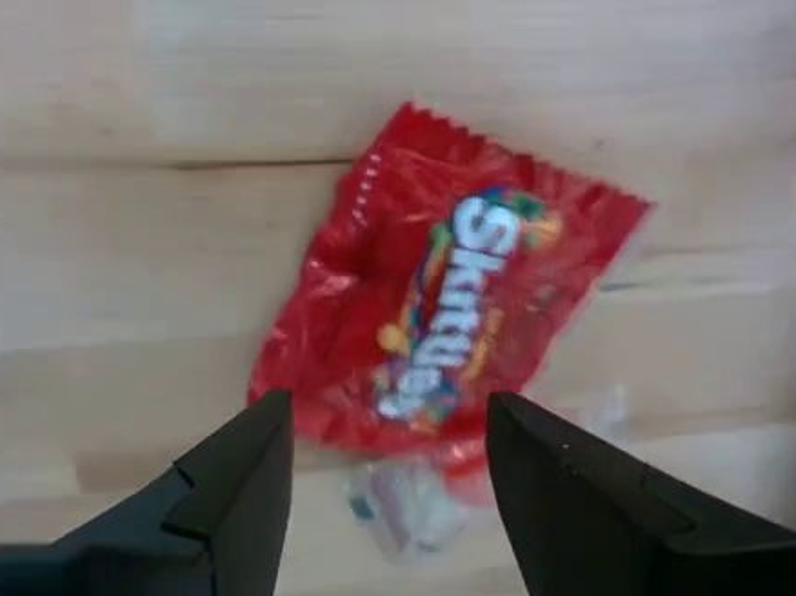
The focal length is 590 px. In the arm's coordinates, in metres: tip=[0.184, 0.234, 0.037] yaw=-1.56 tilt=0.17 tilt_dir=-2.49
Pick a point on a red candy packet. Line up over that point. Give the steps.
Red candy packet: pixel (467, 242)
Where the gripper would land: (382, 341)
Offset right in the image ≈ 0.018 m
Offset up in the image ≈ 0.023 m
Image right, in the arm's axes = (cos(yaw), sin(yaw)) = (cos(-1.56), sin(-1.56)) = (0.011, -1.000)
Image up, in the arm's axes = (-sin(yaw), cos(yaw)) = (1.000, 0.011)
Move = offset right * image right + offset up * image up = 0.018 * (0.011, -1.000) + 0.023 * (1.000, 0.011) = (0.023, -0.018) m
New position = tip + move = (0.184, 0.234) + (0.023, -0.018) = (0.207, 0.216) m
Length of the move = sqrt(0.023^2 + (-0.018)^2) = 0.029 m
Already lined up (within 0.02 m)? 0.029 >= 0.02, so no
